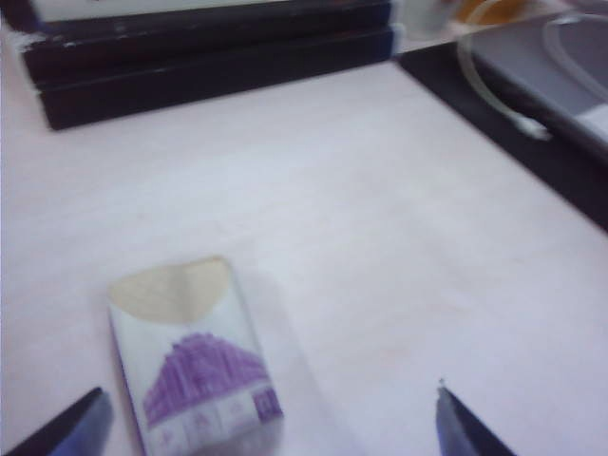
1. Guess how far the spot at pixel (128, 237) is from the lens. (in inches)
9.0 inches, roughly.
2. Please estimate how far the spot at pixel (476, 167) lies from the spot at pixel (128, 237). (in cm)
About 24.2 centimetres.
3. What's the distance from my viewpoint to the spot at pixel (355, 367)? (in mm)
Around 202 millimetres.
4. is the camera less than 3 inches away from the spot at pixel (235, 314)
no
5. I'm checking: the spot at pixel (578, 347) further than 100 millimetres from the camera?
yes
